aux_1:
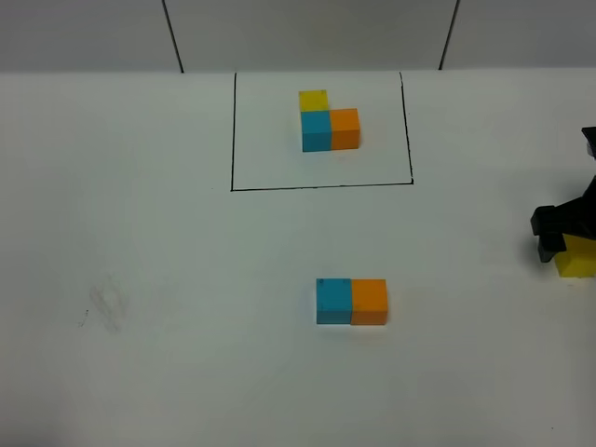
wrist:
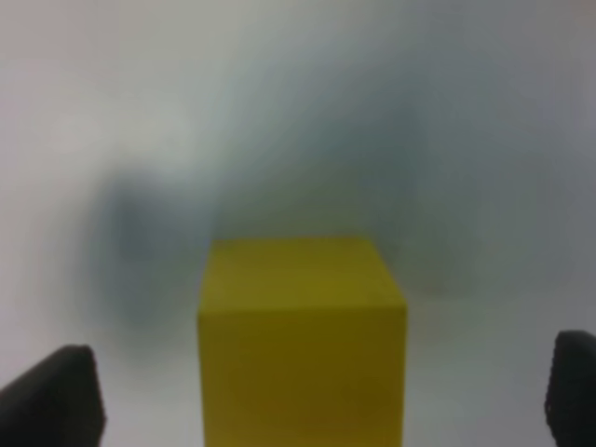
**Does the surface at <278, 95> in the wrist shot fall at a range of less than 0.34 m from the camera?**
Yes.

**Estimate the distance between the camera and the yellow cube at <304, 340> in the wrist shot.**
0.108 m.

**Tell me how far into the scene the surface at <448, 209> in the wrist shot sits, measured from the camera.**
0.149 m.

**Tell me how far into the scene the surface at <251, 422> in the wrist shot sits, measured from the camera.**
0.111 m.

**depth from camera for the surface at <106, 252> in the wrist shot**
0.144 m.

